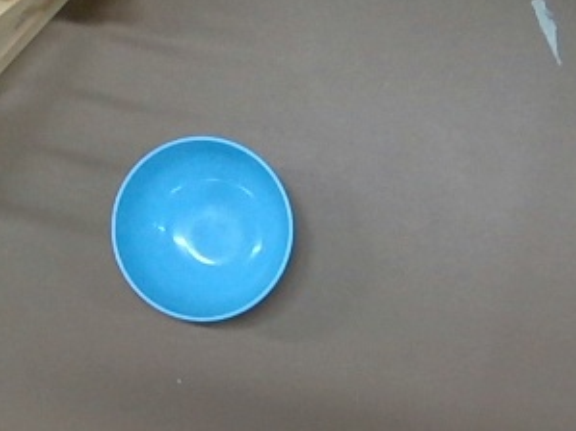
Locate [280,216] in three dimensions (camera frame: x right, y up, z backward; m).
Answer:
(-0.005, -0.002, -0.564)

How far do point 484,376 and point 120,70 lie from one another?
0.378 metres

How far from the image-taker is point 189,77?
0.612m

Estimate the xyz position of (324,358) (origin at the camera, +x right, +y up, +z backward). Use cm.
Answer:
(2.9, -11.4, -58.5)

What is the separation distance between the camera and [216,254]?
23.16 inches

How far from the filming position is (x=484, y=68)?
0.584 metres

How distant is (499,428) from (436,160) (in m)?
0.216

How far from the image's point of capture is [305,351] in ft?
1.927

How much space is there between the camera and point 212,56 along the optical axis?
61.1 centimetres

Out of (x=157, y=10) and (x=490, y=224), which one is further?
(x=157, y=10)

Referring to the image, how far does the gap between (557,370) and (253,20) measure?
363 millimetres

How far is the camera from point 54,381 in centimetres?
61.1

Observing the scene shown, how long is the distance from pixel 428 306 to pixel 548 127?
0.165m

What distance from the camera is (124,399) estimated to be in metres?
0.603

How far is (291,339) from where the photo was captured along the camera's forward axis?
1.933ft

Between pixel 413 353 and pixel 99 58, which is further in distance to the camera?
pixel 99 58

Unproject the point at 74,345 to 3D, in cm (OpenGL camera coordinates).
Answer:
(-17.5, -10.7, -61.1)

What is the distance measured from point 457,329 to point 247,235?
180 mm

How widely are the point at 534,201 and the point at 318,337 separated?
19.9 cm

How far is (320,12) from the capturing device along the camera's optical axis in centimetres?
60.2
